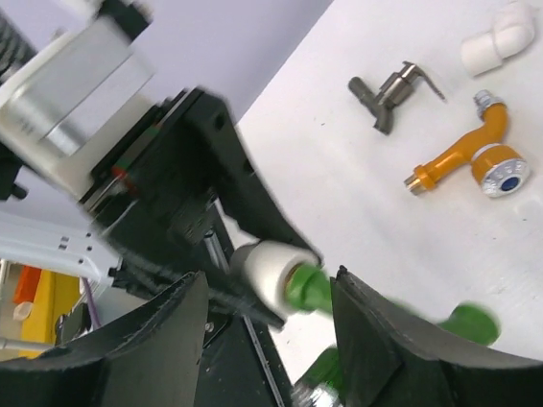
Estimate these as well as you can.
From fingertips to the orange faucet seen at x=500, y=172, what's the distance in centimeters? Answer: Around 24.8 cm.
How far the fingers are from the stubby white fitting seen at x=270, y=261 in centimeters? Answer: Around 6.2 cm.
